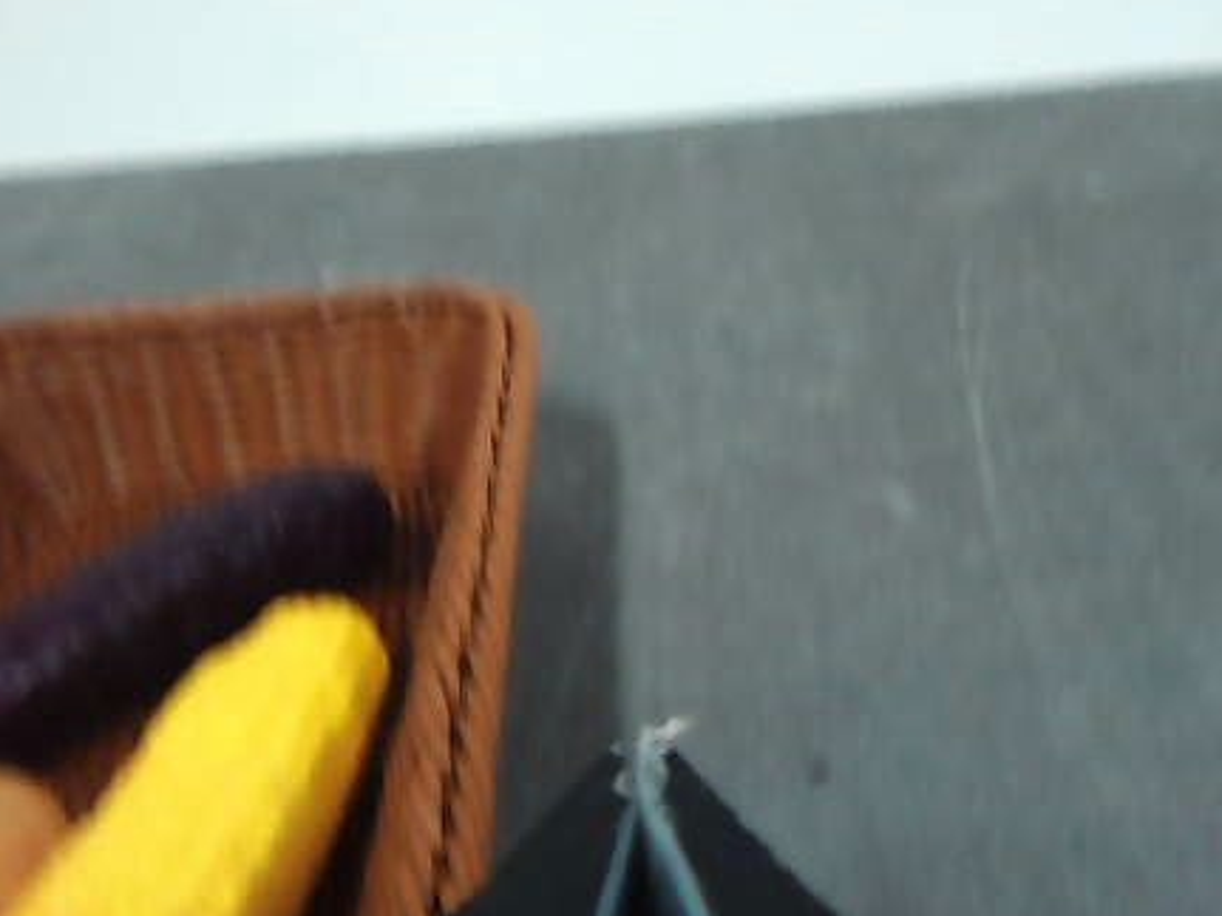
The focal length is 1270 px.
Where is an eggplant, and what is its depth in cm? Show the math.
Pixel: (94, 648)
Edges: (95, 561), (166, 687)
Size in pixels = sqrt((166 - 95)^2 + (687 - 561)^2) = 145 px
True size ≈ 3.5 cm
Depth = focal length * true size / size in pixels = 1270 * 3.5 / 145 = 30.7 cm
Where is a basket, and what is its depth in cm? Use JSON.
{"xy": [12, 446], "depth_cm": 39.7}
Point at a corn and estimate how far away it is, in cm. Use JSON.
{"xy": [163, 914], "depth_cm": 21.8}
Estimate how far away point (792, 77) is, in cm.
71.5
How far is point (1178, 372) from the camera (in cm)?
44.9
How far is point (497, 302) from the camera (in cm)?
39.2
